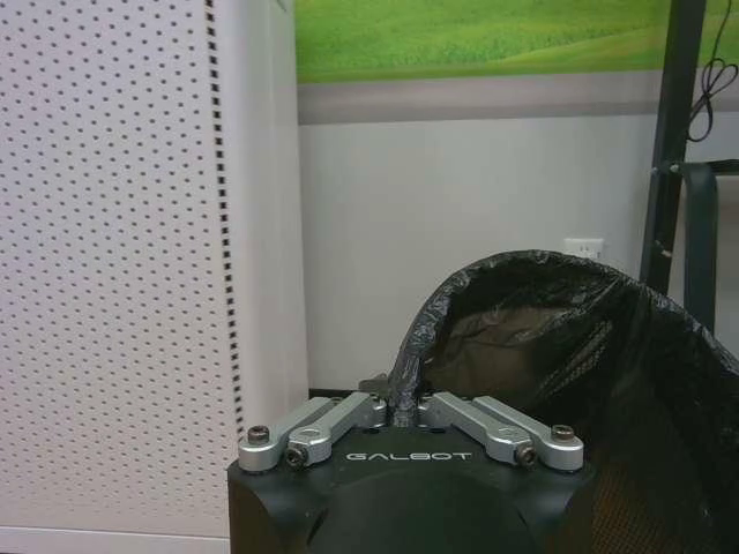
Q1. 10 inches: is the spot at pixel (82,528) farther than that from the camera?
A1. Yes

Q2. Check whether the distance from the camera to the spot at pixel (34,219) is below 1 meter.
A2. Yes

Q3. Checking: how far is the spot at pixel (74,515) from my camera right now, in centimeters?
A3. About 61.0 centimeters

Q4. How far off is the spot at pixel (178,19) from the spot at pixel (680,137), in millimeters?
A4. About 835 millimeters

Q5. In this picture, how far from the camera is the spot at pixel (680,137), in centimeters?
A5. About 81.4 centimeters

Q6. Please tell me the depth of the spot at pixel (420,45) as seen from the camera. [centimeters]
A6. About 94.2 centimeters

